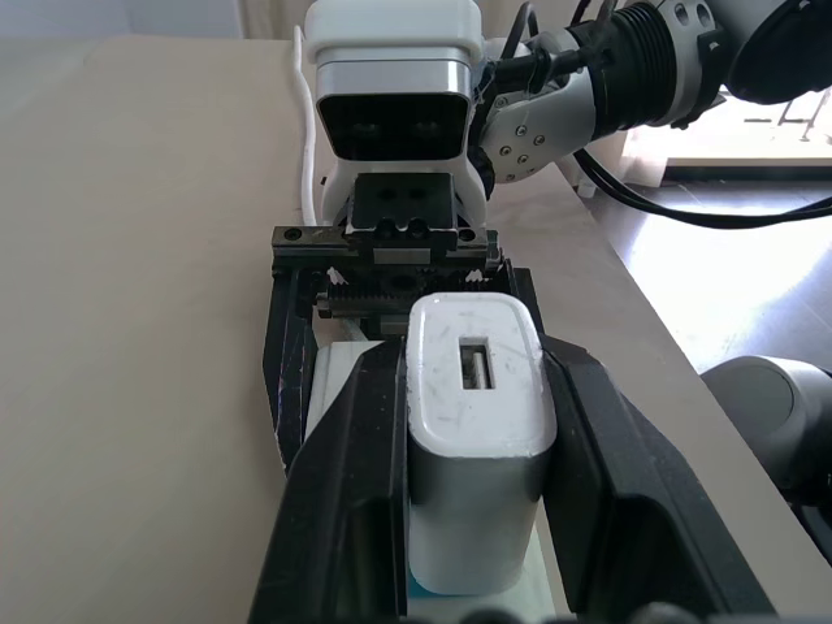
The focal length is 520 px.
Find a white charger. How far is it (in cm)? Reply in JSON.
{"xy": [473, 429], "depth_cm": 7.4}
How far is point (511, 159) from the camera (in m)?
0.249
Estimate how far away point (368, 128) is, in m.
0.142
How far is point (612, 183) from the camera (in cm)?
30.0
